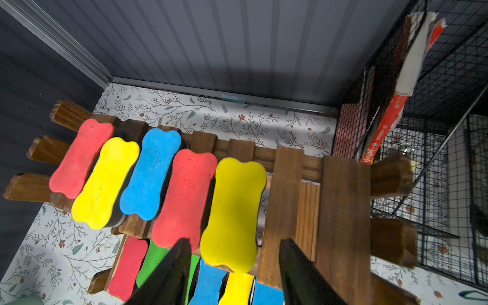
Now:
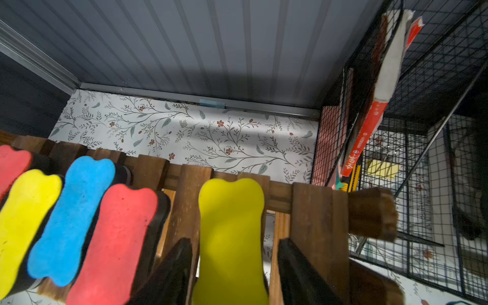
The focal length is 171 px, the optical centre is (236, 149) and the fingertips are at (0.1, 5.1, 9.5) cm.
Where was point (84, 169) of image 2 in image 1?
[156, 137]
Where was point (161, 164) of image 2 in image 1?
[212, 138]
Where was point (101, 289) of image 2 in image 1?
[178, 223]
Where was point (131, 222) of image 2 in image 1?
[197, 176]
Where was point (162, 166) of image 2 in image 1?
[213, 140]
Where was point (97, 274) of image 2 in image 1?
[174, 212]
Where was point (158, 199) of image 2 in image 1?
[217, 161]
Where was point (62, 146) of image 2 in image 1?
[130, 123]
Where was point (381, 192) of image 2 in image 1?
[400, 156]
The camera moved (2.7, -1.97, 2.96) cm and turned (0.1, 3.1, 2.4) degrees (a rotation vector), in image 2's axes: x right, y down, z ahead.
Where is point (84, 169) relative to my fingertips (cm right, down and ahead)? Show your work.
Same point in image 1: (156, 137)
Lens distortion: small
Without the rotation = (156, 137) rotated by (-0.1, -3.1, -2.4) degrees = (144, 141)
Parallax in x = 144 − 84 = 60 px
Pixels from centre = 144 − 236 = -92 px
Depth = (focal length × move right − pixels from centre × move ahead) ÷ parallax = (171 × 2.7 − (-92) × 2.96) ÷ 60 = (461.7 − (-272.32)) ÷ 60 = 734.02 ÷ 60 = 12.2 cm
Right of the camera = (x − centre x) × depth ÷ focal length = (84 − 236) × 12.2 ÷ 171 = -10.8 cm
Down from the camera = (y − centre y) × depth ÷ focal length = (169 − 149) × 12.2 ÷ 171 = 1.4 cm
Offset = (right, down, depth) − fingertips = (-10.8, 1.4, 12.2) − (0.1, 5.1, 9.5) = (-10.9, -3.7, 2.7) cm
Between the fingers? no
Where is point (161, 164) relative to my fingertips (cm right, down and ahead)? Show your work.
Same point in image 1: (212, 138)
Lens distortion: small
Without the rotation = (212, 138) rotated by (-0.1, -3.1, -2.4) degrees = (202, 139)
Parallax in x = 202 − 161 = 41 px
Pixels from centre = 202 − 236 = -34 px
Depth = (focal length × move right − pixels from centre × move ahead) ÷ parallax = (171 × 2.7 − (-34) × 2.96) ÷ 41 = (461.7 − (-100.64)) ÷ 41 = 562.34 ÷ 41 = 13.7 cm
Right of the camera = (x − centre x) × depth ÷ focal length = (161 − 236) × 13.7 ÷ 171 = -6.0 cm
Down from the camera = (y − centre y) × depth ÷ focal length = (164 − 149) × 13.7 ÷ 171 = 1.2 cm
Offset = (right, down, depth) − fingertips = (-6.0, 1.2, 13.7) − (0.1, 5.1, 9.5) = (-6.1, -3.9, 4.2) cm
Between the fingers? no
